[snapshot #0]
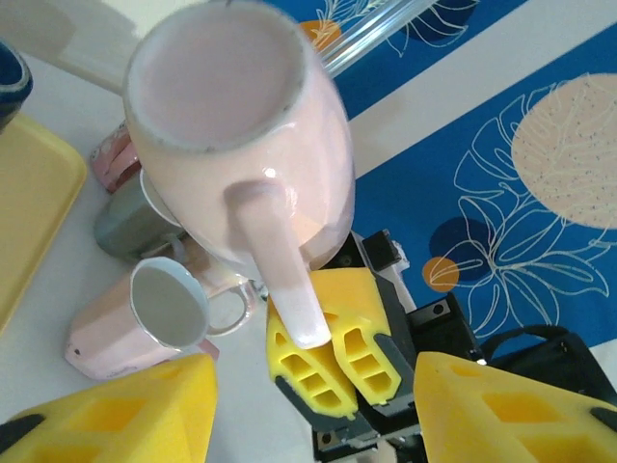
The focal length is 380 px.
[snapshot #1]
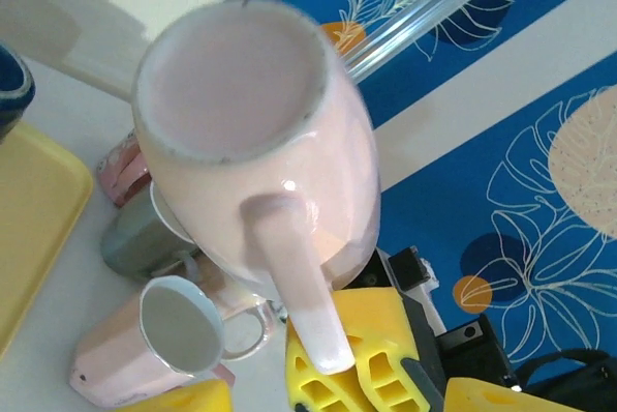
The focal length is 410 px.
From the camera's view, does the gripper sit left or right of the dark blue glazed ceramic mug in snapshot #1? right
